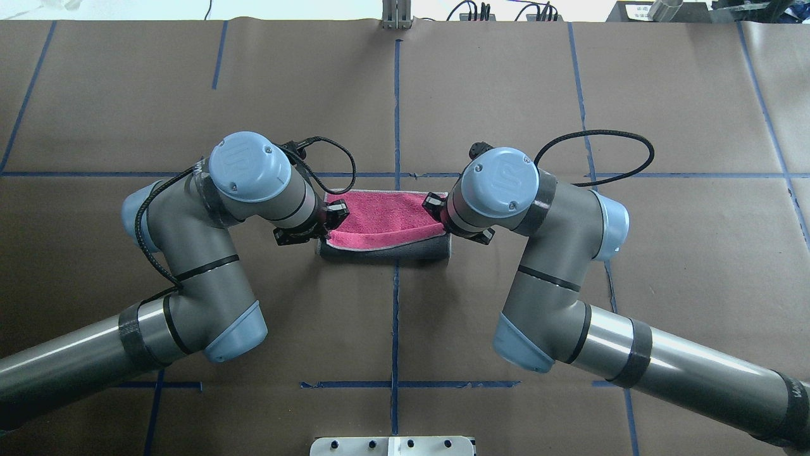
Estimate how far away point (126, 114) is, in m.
0.939
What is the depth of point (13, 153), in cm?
90.0
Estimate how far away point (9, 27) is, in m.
1.024
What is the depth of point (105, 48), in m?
0.996
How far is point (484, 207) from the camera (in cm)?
48.7
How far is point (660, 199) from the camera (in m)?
0.886
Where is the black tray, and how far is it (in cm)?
(623, 12), 110.5 cm
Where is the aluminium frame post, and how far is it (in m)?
(396, 14), 0.992 m
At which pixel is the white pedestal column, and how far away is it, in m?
(319, 446), 0.709 m
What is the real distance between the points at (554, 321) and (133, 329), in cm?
46.1
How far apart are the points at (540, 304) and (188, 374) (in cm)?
60.9
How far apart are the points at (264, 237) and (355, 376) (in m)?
0.315
